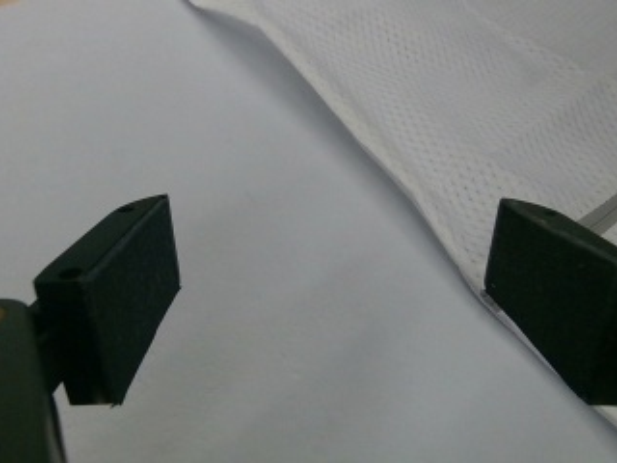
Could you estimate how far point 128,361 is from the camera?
8.0 cm

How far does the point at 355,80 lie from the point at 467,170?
101 mm

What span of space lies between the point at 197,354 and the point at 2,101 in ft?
0.684

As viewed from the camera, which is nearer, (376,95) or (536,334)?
(536,334)

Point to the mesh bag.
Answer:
(513,107)

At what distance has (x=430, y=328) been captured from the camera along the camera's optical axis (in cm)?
18.7

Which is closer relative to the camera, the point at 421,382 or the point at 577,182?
the point at 421,382

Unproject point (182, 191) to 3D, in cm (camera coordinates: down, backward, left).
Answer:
(-2.1, -22.2, 6.7)

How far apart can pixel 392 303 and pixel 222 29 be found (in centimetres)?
24.3

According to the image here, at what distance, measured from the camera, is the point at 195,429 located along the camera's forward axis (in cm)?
16.3

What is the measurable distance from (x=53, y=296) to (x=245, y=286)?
0.418 feet

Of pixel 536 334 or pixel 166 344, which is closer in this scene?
pixel 536 334

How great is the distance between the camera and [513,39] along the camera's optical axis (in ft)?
1.098

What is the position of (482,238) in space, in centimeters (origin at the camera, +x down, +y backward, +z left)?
(0.3, -21.3, -8.9)

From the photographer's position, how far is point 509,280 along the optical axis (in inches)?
3.89

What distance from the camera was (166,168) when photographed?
0.756 ft

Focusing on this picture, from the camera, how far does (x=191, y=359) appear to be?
178mm

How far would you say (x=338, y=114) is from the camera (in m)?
0.258
